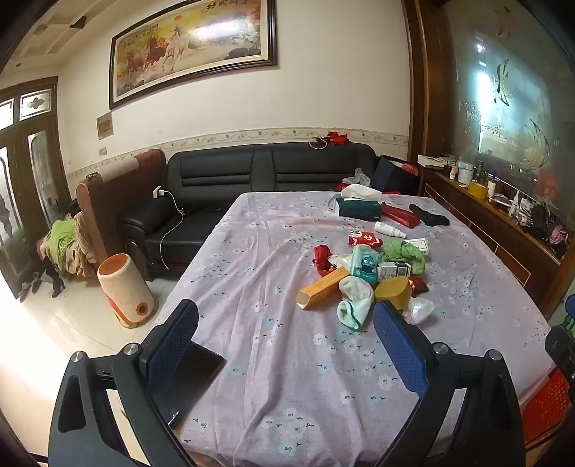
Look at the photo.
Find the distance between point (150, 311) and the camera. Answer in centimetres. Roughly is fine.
125 centimetres

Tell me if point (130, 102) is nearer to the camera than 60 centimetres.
No

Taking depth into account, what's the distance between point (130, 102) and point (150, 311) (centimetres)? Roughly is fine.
215 centimetres

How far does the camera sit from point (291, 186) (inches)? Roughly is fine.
66 inches

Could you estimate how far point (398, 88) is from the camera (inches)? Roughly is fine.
56 inches

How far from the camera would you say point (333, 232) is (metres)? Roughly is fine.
0.63 metres

